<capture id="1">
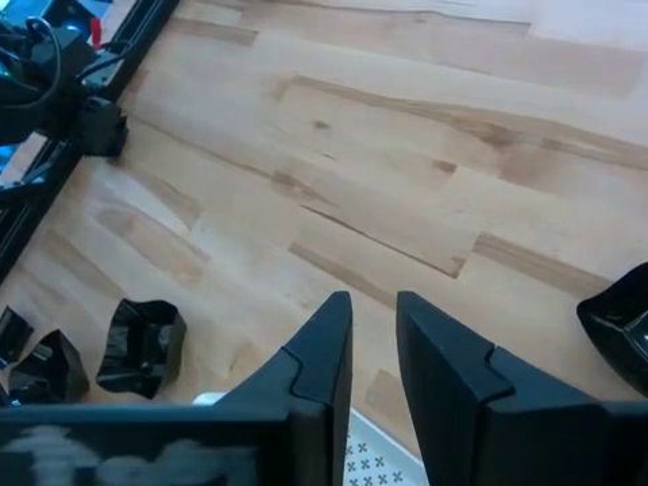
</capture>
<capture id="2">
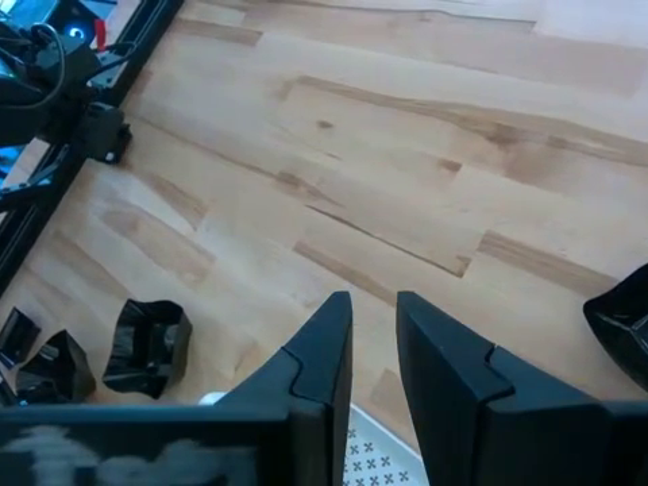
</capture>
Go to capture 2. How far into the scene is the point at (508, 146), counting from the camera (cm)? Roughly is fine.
About 35 cm
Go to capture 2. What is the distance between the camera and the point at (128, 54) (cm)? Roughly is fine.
About 64 cm
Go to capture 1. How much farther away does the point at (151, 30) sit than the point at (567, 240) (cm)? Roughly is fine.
About 35 cm
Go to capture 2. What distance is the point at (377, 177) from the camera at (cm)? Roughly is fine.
About 40 cm
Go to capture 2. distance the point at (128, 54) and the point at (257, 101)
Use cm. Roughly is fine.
About 27 cm
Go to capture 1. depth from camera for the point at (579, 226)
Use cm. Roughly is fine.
About 30 cm
